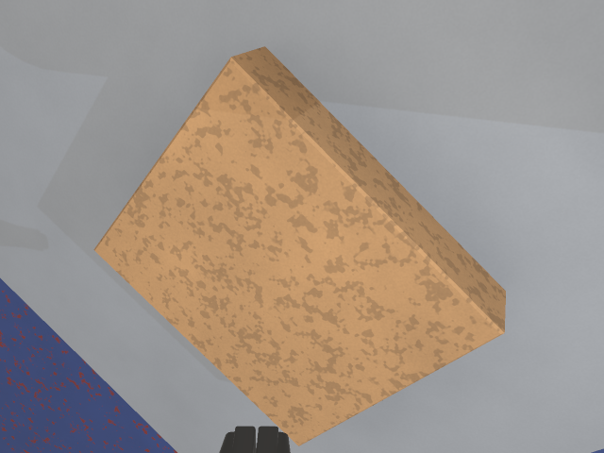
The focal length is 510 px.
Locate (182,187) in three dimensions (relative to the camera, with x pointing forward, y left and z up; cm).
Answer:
(16.7, 3.9, 1.3)

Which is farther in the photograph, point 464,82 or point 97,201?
point 97,201

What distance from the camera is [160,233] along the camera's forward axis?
0.18 meters

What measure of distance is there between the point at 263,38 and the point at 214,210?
5.7 centimetres

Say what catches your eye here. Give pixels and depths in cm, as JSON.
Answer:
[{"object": "box", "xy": [297, 256], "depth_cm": 16.2}]

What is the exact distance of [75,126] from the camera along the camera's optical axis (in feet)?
0.67

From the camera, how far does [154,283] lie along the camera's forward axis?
7.51 inches

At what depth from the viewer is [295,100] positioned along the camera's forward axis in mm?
152

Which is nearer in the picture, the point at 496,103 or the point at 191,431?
the point at 496,103

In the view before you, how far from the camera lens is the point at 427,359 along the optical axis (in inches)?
6.35

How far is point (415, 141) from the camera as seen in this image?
15.8cm

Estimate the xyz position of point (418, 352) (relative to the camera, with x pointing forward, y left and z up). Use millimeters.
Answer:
(161, -37, -40)

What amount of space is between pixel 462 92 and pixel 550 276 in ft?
0.21

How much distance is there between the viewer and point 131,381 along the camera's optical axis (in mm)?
264

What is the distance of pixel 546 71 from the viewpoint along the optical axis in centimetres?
13.7

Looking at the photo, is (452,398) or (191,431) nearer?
(452,398)

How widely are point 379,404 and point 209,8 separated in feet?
0.53

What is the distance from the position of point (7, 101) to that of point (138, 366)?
137 millimetres
